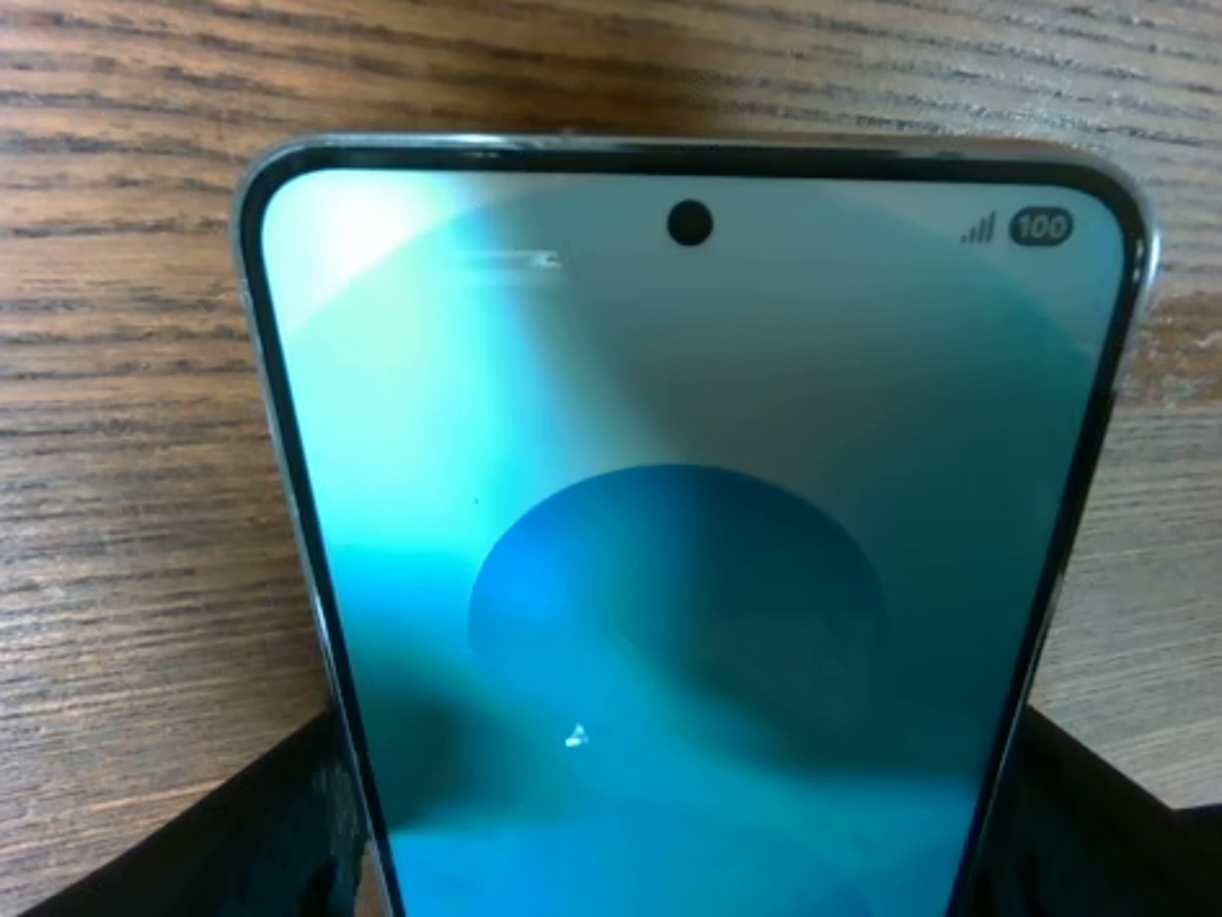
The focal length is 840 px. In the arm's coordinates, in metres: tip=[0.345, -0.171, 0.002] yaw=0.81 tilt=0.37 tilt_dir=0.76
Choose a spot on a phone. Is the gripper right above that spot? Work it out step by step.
Phone: pixel (688, 378)
Spot straight below the gripper: (672, 750)
Gap right in the picture ≈ -0.002 m
Gap up in the picture ≈ 0.049 m
Picture right, in the arm's axes = (cos(yaw), sin(yaw)) = (cos(0.81), sin(0.81)) = (0.689, 0.724)
Picture up, in the arm's axes = (-sin(yaw), cos(yaw)) = (-0.724, 0.689)
Move = gap right * picture right + gap up * picture up = -0.002 * (0.689, 0.724) + 0.049 * (-0.724, 0.689) = (-0.037, 0.032) m
Target = tip + move = (0.345, -0.171) + (-0.037, 0.032) = (0.308, -0.139) m
Distance to move = sqrt((-0.037)^2 + 0.032^2) = 0.049 m
Lined up (within 0.02 m)? 0.049 >= 0.02, so no
